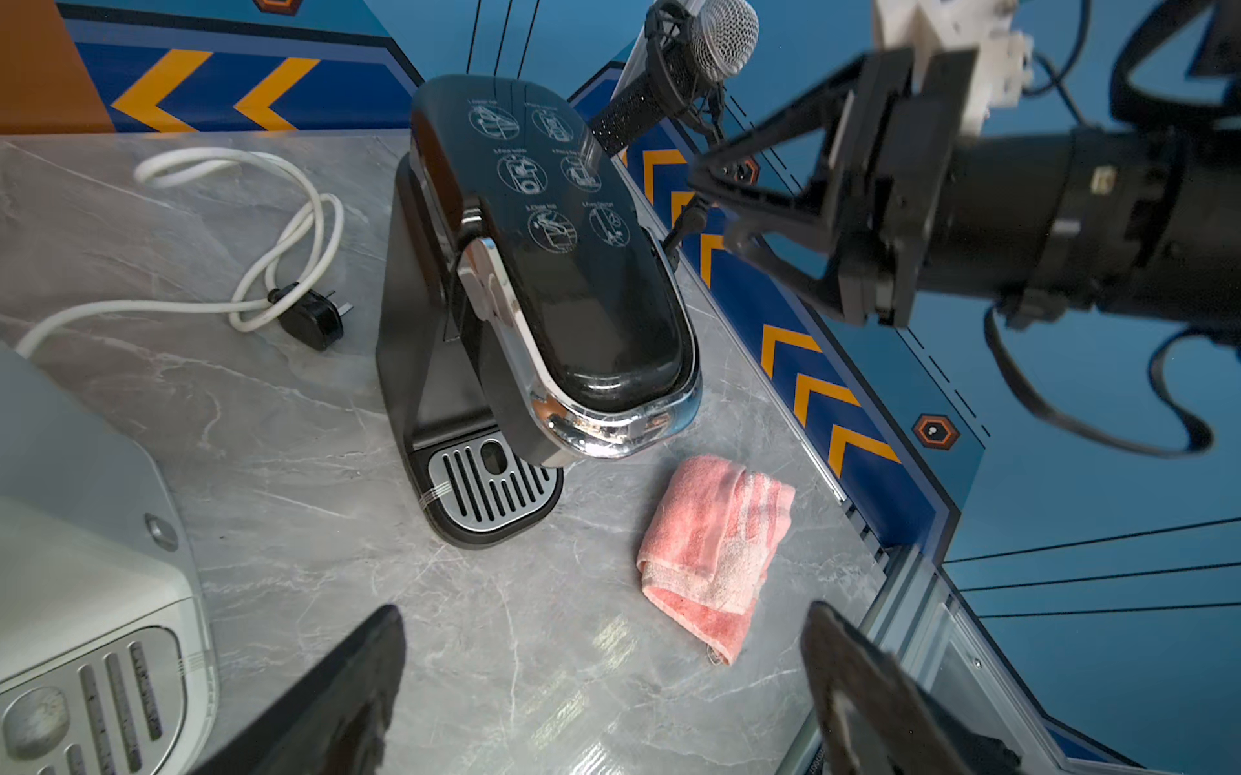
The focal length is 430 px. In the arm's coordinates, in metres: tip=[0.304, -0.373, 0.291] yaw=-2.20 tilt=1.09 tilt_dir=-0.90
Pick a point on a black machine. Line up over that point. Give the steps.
Black machine: at (577, 269)
Going straight down, the gripper lands at: (428, 657)
Error right in the image ≈ 0.001 m
Error up in the image ≈ 0.131 m
Image right, in the arm's axes = (cos(yaw), sin(yaw)) = (cos(-2.20), sin(-2.20)) = (-0.589, -0.808)
Image up, in the arm's axes = (-sin(yaw), cos(yaw)) = (0.808, -0.589)
Move = error right × image right + error up × image up = 0.001 × (-0.589, -0.808) + 0.131 × (0.808, -0.589) = (0.105, -0.078) m
Target = tip + move = (0.304, -0.373) + (0.105, -0.078) = (0.409, -0.451) m
Distance to move = √(0.105² + (-0.078)²) = 0.131 m
Already lined up (within 0.02 m)? 0.131 ≥ 0.02, so no
